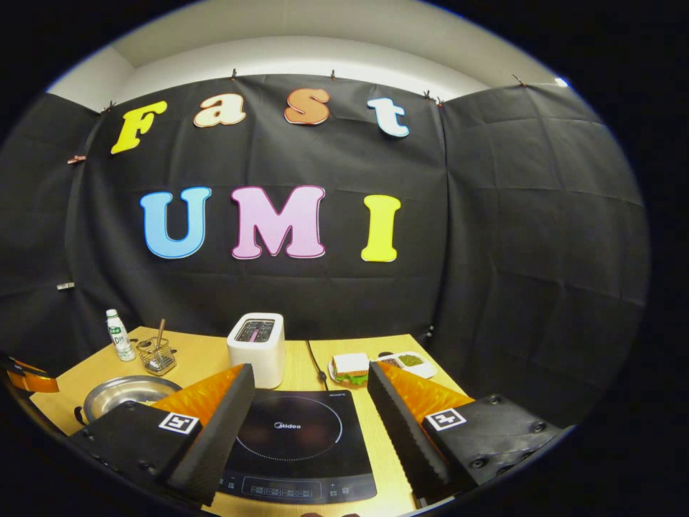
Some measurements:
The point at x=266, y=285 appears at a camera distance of 85 cm.
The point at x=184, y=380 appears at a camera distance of 43 cm.
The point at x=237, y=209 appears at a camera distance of 79 cm.
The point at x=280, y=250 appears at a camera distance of 85 cm.
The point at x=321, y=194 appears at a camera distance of 86 cm.
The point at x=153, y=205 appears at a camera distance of 68 cm.
